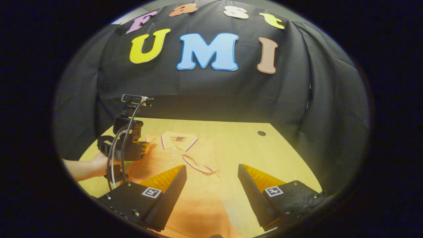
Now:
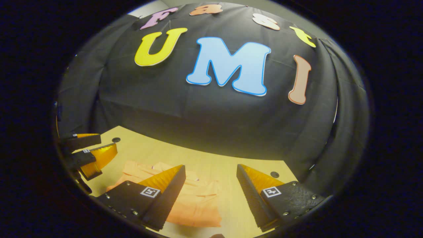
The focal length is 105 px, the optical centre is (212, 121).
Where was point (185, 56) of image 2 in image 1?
[172, 51]
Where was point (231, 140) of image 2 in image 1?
[219, 107]
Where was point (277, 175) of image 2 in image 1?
[263, 133]
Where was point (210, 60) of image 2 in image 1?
[192, 51]
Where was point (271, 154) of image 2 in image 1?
[255, 117]
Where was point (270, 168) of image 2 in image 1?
[257, 128]
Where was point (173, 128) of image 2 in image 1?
[173, 105]
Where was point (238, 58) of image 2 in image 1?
[213, 46]
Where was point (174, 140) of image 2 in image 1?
[175, 114]
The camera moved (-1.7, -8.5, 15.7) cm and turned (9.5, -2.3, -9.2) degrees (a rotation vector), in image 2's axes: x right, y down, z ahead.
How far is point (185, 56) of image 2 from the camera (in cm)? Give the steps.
Match in image 1: (172, 51)
Lens distortion: too large to triangulate
Depth by eye ≈ 38.5 cm
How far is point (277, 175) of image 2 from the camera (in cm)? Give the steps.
Match in image 1: (263, 133)
Lens distortion: too large to triangulate
Depth by eye ≈ 38.4 cm
